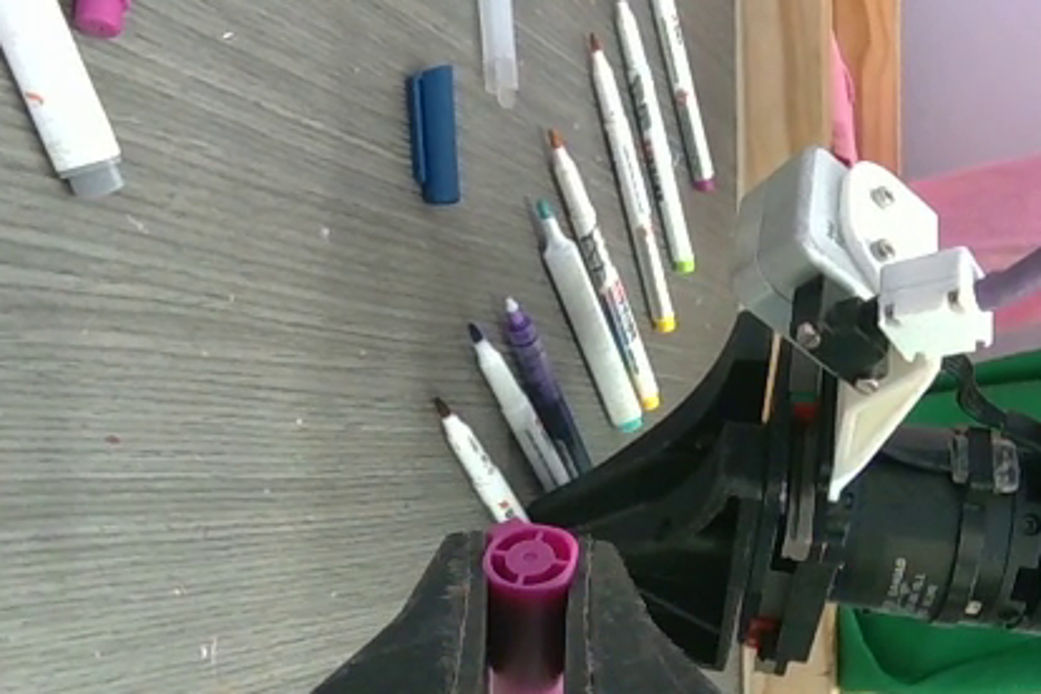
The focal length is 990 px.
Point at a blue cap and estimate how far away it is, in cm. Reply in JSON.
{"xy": [436, 159], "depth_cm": 29.9}
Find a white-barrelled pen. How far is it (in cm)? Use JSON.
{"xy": [637, 66], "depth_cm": 43.1}
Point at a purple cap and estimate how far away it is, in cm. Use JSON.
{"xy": [529, 561], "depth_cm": 12.8}
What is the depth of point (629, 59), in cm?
43.0
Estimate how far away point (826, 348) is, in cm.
22.4
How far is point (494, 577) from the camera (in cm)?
12.4
